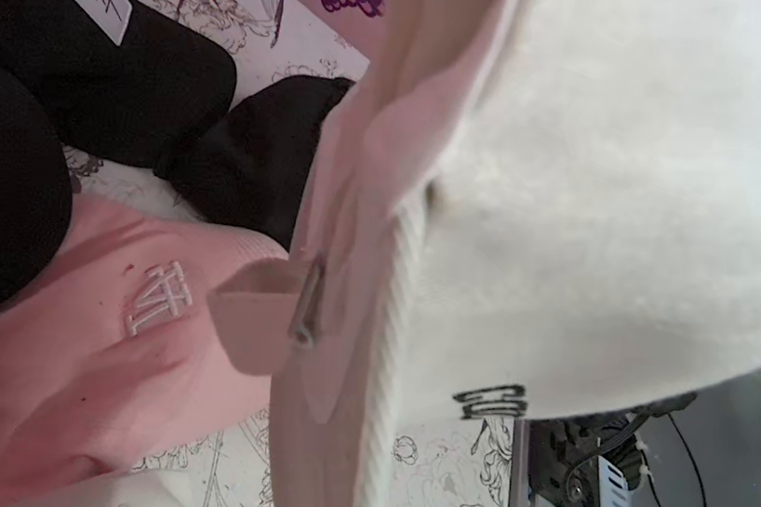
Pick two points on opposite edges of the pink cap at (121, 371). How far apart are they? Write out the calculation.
True size: about 12.6 cm
Edge pixels: (65, 240), (156, 454)
Size in pixels = sqrt((156 - 65)^2 + (454 - 240)^2) = 233 px
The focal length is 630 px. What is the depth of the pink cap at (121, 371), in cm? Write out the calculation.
Depth = focal length * true size / size in pixels = 630 * 12.6 / 233 = 34.1 cm
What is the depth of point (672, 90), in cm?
7.0
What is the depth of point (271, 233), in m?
0.438
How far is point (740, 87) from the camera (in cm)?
7.1
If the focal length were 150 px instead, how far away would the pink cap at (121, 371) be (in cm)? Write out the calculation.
Depth = focal length * true size / size in pixels = 150 * 12.6 / 233 = 8.1 cm
